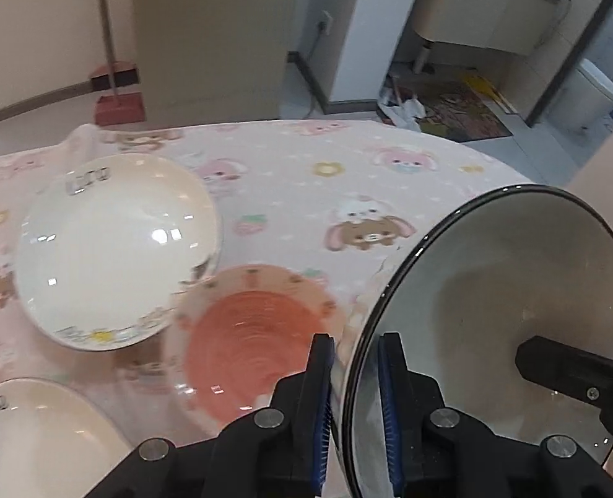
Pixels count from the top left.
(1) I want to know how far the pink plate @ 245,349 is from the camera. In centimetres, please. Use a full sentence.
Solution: The camera sees the pink plate @ 245,349 at a depth of 27.4cm.
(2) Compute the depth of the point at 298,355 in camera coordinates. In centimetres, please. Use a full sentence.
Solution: The point at 298,355 has a depth from the camera of 27.7cm.
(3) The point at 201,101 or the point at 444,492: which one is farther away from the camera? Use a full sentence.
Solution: Between the point at 201,101 and the point at 444,492, the one lying at greater depth is the point at 201,101.
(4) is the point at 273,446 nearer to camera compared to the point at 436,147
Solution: Yes.
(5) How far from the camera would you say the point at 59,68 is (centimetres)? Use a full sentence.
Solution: Seen from the camera, the point at 59,68 lies at a depth of 125.7cm.
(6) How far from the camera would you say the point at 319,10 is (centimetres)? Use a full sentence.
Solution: Relative to the camera, the point at 319,10 sits at a depth of 141.4cm.
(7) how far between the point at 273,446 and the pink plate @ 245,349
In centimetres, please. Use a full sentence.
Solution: A string stretched from the point at 273,446 to the pink plate @ 245,349 would measure 20.6cm.
